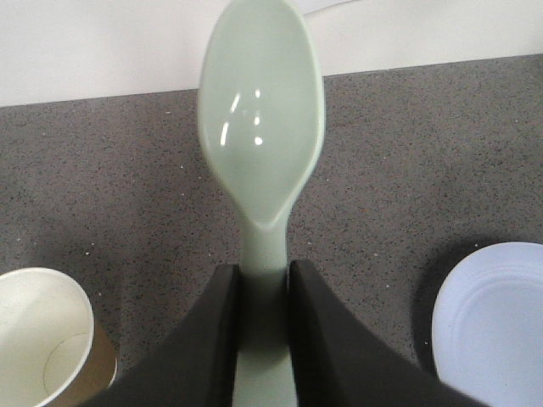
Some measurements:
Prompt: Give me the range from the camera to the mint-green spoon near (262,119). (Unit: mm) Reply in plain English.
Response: I'd estimate 115 millimetres.

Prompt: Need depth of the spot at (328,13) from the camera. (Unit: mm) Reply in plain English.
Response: About 476 millimetres from the camera.

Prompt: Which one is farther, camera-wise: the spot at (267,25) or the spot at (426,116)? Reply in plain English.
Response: The spot at (426,116) lies farther out.

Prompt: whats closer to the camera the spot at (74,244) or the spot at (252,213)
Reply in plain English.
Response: The spot at (252,213) is the nearer one.

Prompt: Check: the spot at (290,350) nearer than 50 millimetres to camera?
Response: Nope

